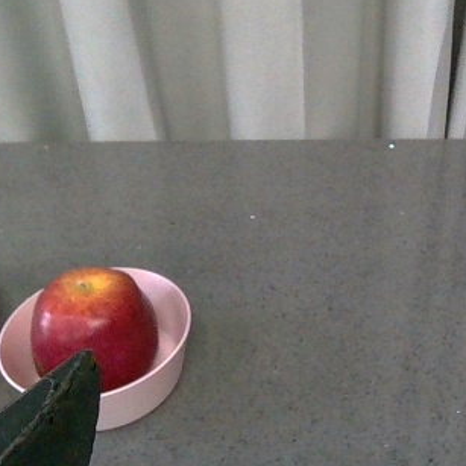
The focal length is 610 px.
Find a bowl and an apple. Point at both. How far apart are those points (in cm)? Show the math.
Bowl: pixel (138, 398), depth: about 36.7 cm
Apple: pixel (91, 308), depth: about 35.9 cm
Difference in the image plane: about 6.1 cm
Depth difference = 36.7 - 35.9 = 0.8 cm
Total distance = sqrt(difference in the image plane^2 + depth difference^2) = sqrt(6.1^2 + 0.8^2) = 6.2 cm
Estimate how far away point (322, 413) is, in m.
0.38
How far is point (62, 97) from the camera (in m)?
0.75
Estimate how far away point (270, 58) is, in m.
0.67
